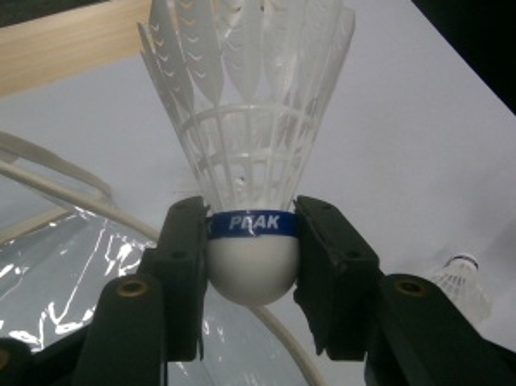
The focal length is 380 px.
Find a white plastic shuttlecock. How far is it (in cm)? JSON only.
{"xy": [456, 278], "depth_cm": 39.8}
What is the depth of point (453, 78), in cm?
52.4
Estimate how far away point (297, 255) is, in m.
0.095
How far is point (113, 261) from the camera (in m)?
0.327
